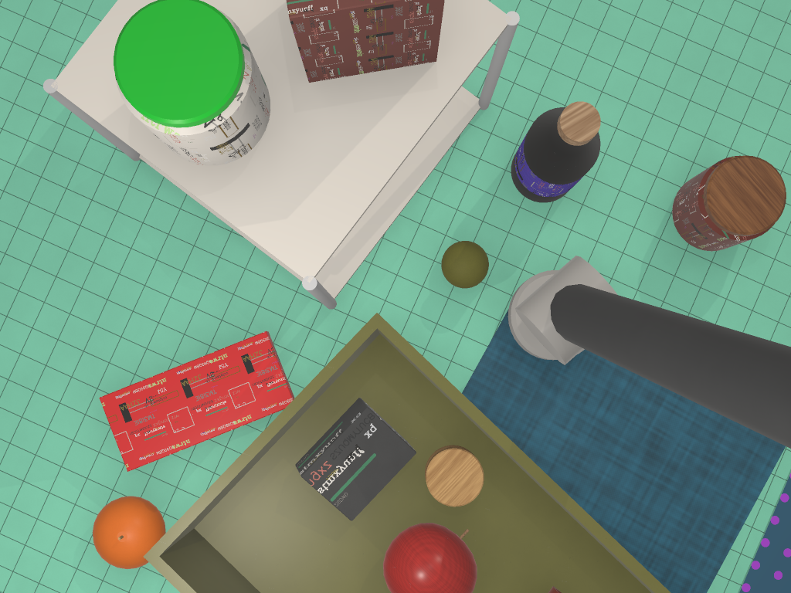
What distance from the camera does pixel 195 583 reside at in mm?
981

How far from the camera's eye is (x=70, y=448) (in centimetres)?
113.9

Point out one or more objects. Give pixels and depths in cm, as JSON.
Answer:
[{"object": "cylinder", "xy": [453, 476], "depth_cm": 108.8}, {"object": "box", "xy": [197, 401], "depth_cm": 112.0}]

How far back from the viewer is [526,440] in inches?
44.80

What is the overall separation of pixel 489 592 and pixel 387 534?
0.105 m

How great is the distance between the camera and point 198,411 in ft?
3.671

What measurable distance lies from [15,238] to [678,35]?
63.9cm

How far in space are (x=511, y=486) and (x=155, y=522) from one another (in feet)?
1.042

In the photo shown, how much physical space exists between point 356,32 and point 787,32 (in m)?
0.564

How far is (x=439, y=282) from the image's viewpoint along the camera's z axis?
1.148m

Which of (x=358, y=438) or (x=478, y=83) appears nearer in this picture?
(x=358, y=438)

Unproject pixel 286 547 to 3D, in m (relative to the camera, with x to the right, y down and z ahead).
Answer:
(-0.098, 0.227, 1.130)

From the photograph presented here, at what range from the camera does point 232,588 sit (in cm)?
105.8

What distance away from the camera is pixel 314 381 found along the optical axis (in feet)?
3.186

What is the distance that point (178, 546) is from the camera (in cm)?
103.5

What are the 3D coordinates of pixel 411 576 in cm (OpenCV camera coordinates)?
(1.3, 23.5, 105.1)
